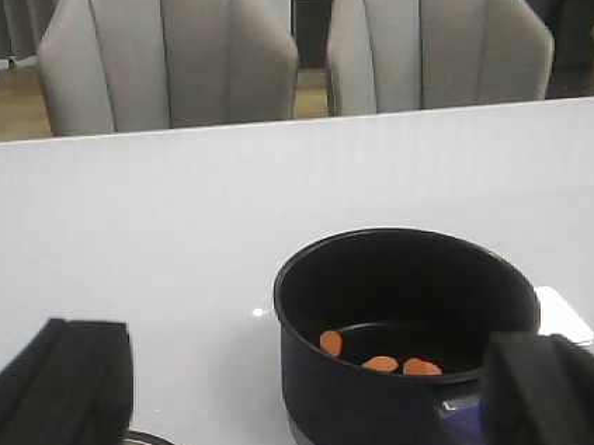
Operator: distance camera the dark navy round pot at 400,344
I need it in inches.
Robot: 20.9 inches
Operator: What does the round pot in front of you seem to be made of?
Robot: Dark-coated metal
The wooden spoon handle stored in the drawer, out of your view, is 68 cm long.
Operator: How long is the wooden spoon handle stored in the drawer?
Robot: 68 cm
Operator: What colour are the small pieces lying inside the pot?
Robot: Orange
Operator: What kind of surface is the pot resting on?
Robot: A white tabletop
Operator: how far is the dark navy round pot at 400,344 from the counter at 72,243 in real life
I need it in inches.
Robot: 13.7 inches
